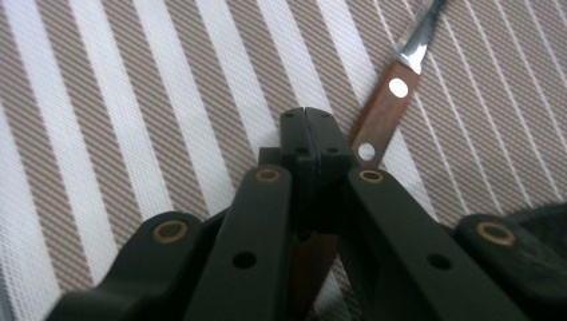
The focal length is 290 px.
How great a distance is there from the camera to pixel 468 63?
0.116m

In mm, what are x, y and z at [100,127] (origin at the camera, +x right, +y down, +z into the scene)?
(-64, -12, 101)

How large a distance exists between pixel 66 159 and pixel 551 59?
0.628ft

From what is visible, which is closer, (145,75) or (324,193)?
(324,193)

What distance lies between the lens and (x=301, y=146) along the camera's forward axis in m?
0.083

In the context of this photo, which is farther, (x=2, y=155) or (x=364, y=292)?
(x=2, y=155)

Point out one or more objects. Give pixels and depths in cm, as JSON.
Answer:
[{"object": "wooden riveted handle", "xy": [387, 106], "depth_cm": 10.8}]

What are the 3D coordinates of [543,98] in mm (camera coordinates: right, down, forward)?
(106, -25, 117)

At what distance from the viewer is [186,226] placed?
63 millimetres

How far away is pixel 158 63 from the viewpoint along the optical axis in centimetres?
10.5

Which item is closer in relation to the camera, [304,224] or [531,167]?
[304,224]

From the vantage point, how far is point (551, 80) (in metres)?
0.118

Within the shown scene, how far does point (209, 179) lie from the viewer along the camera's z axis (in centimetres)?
10.2

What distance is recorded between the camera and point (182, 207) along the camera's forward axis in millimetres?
100

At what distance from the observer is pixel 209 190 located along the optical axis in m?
0.102

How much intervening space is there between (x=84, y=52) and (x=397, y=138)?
0.390ft

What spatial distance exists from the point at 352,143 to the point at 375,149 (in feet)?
0.036
